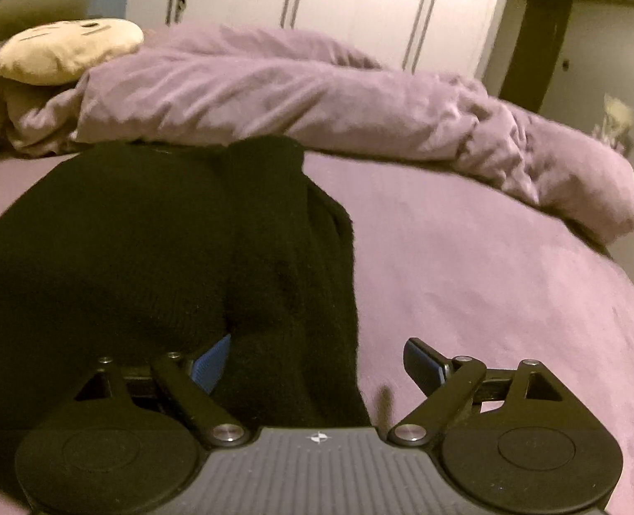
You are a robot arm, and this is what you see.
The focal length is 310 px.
duvet (x, y): (314, 96)
the surface at (484, 44) or the surface at (268, 107) in front: The surface at (268, 107)
the surface at (229, 452) depth from viewpoint: 4.8 centimeters
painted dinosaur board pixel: Not found
